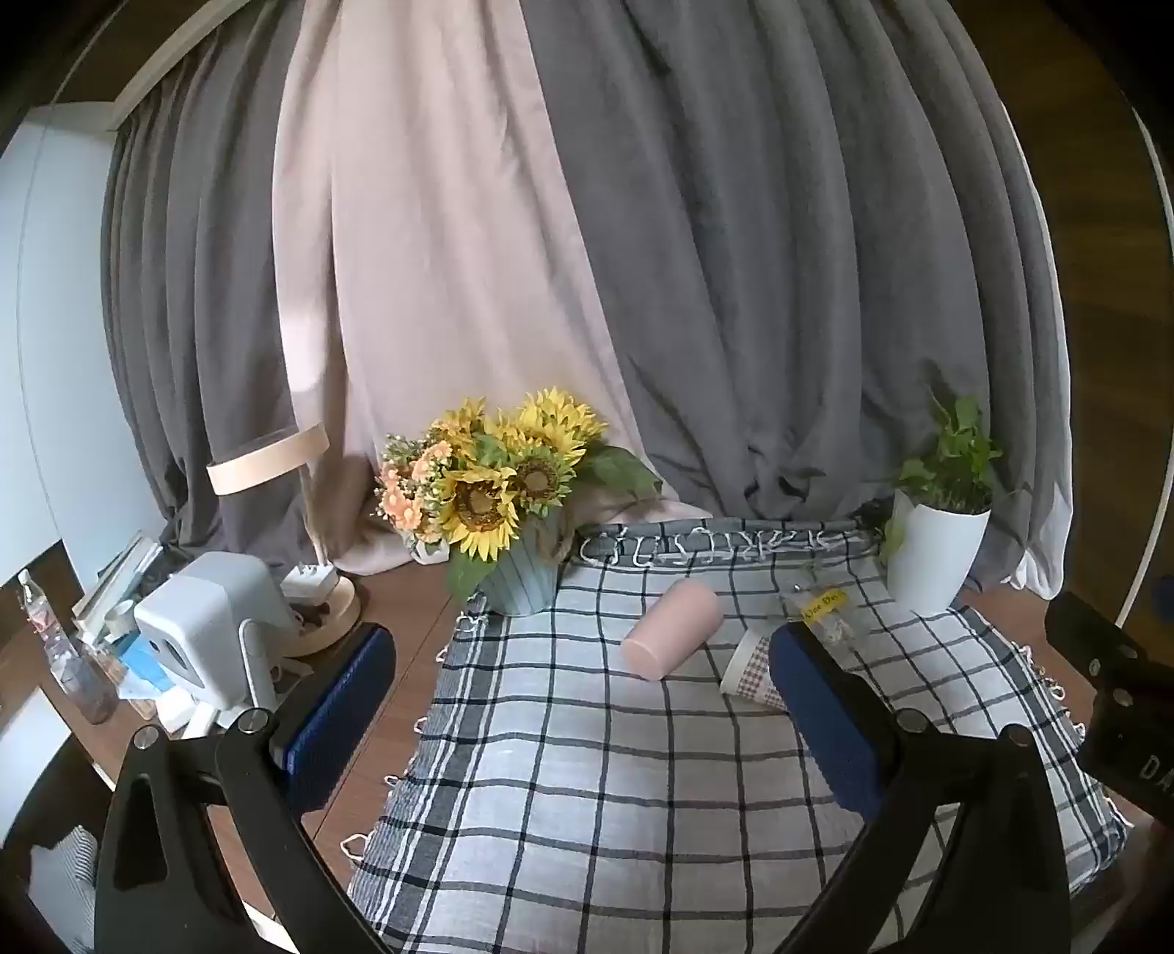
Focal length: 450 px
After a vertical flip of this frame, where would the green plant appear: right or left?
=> right
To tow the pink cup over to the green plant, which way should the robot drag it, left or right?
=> right
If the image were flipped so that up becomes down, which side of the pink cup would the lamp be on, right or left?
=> left
